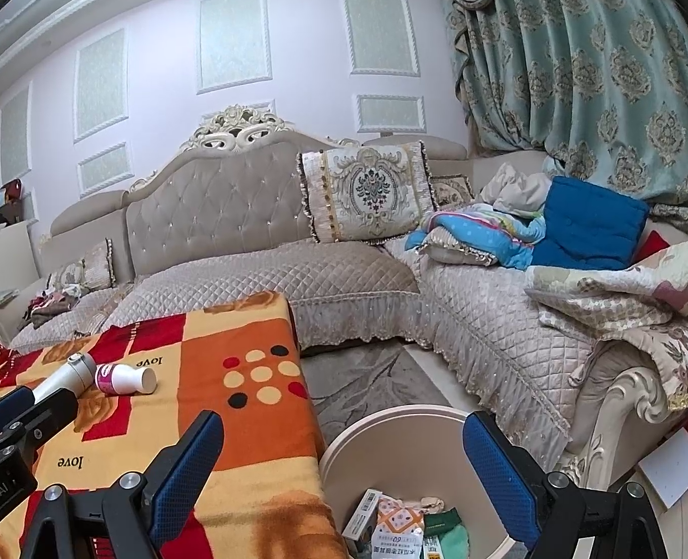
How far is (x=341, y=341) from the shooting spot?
1.273 m

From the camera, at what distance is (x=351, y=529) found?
356 mm

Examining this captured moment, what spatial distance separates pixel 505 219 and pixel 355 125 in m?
1.242

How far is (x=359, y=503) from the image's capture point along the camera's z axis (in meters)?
0.402

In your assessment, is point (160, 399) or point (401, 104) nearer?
point (160, 399)

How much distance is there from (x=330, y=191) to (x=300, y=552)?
4.973 feet

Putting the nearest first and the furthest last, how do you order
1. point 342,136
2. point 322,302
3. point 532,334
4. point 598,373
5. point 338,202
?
point 598,373
point 532,334
point 322,302
point 338,202
point 342,136

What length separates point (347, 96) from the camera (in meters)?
1.794

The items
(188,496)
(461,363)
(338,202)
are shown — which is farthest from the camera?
(338,202)

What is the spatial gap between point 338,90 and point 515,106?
3.542ft

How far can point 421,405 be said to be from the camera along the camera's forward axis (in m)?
0.412

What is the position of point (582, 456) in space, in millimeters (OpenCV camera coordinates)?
(525, 353, 442)

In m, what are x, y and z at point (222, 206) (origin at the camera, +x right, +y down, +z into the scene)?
(-0.653, -0.413, 1.576)

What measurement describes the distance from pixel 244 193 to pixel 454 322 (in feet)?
4.067

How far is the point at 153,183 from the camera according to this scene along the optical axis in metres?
1.583

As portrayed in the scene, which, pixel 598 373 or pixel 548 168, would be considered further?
pixel 548 168

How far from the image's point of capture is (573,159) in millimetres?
1028

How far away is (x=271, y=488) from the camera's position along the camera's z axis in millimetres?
233

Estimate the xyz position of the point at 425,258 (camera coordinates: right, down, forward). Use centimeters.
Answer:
(34.0, -9.2, 127.8)

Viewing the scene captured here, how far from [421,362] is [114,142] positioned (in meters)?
2.280

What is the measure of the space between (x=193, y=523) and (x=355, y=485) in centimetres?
28.5

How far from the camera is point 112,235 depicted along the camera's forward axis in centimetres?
154.2

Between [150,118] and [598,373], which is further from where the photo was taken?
[150,118]
